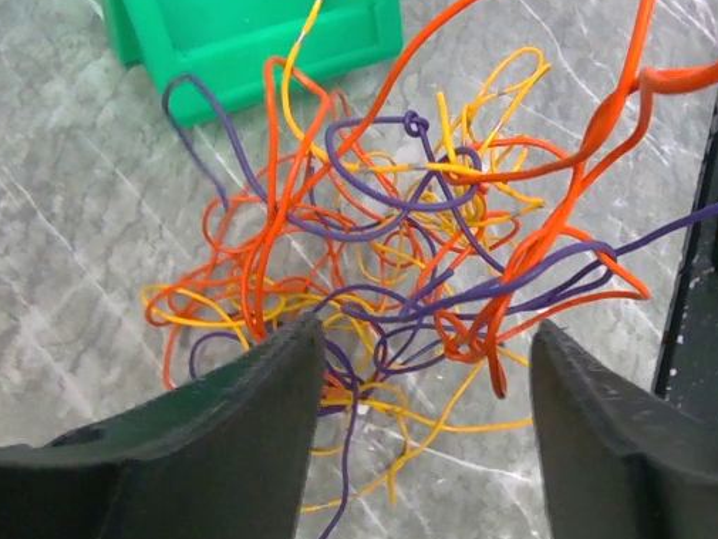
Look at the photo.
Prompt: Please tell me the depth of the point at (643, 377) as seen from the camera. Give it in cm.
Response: 31 centimeters

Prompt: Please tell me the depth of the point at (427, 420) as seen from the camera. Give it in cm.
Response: 27 centimeters

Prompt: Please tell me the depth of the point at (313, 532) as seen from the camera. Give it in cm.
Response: 25 centimeters

